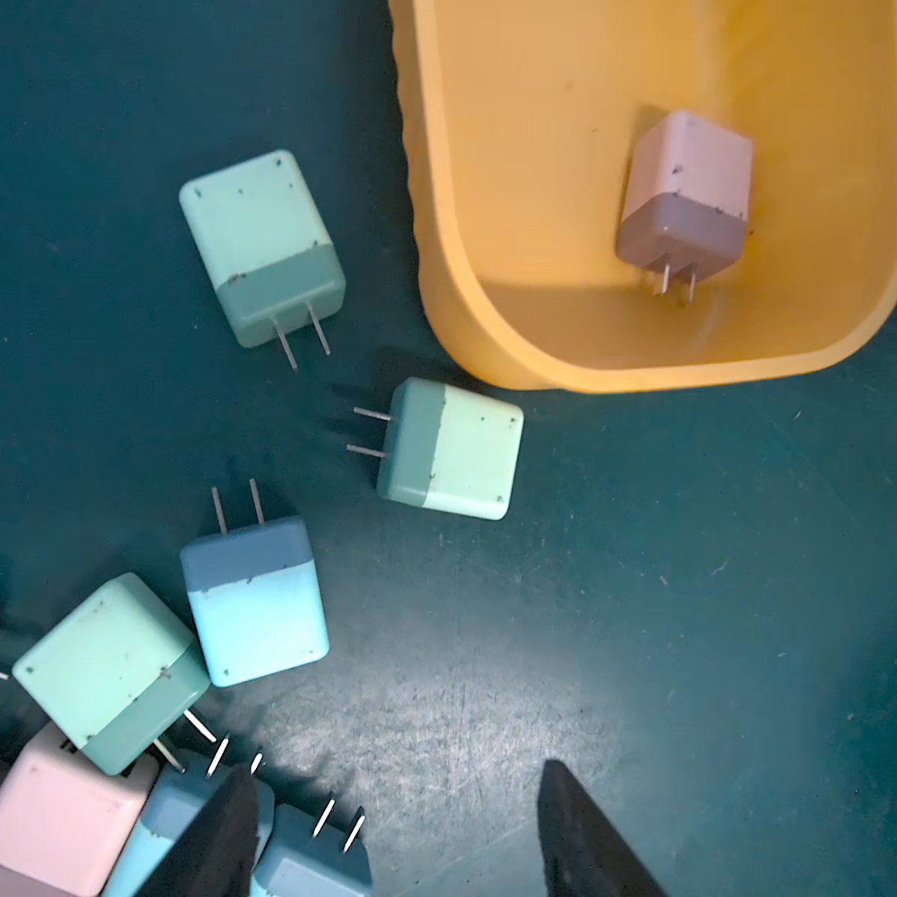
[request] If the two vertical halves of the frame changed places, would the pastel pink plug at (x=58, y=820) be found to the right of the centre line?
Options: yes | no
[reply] yes
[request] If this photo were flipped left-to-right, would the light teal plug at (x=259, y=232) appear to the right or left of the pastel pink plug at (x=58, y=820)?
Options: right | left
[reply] left
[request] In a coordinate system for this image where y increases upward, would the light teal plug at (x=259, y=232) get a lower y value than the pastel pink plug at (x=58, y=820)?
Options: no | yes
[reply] no
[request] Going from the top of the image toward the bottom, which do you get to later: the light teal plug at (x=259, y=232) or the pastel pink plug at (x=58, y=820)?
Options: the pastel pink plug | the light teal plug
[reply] the pastel pink plug
